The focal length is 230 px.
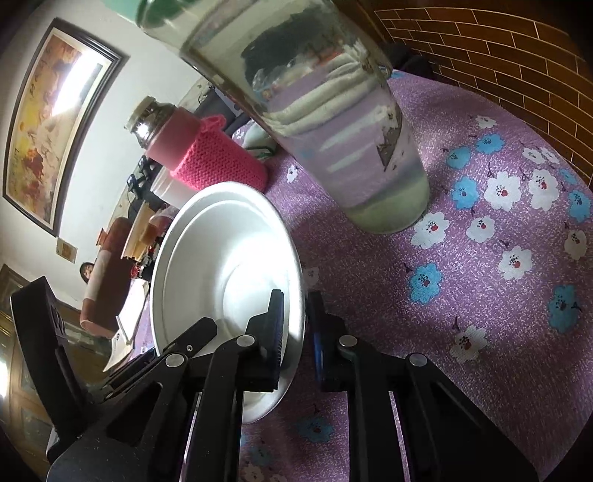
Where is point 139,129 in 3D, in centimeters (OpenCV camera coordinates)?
(-16.1, -11.5, 17.4)

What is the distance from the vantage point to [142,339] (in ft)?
1.21

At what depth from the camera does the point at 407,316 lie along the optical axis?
113 millimetres

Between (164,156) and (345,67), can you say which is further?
(164,156)

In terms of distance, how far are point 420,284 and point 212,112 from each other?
1351mm

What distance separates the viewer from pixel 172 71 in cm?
97.6

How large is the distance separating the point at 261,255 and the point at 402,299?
0.10 meters

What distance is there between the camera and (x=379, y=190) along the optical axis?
0.11 meters

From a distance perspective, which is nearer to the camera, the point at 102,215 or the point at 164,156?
the point at 164,156

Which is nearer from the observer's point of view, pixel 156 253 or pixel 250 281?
pixel 250 281

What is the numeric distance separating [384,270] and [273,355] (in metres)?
0.09

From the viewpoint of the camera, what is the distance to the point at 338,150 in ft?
0.30

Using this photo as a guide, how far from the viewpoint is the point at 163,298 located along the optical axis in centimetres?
16.9

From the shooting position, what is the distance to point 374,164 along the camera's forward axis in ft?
0.32

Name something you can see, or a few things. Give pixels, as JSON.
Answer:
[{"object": "tall clear jar", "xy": [334, 122]}]

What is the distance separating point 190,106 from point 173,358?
5.105ft

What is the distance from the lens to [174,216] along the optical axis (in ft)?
1.22

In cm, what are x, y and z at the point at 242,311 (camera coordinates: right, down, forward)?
(-4.3, 5.6, 17.3)
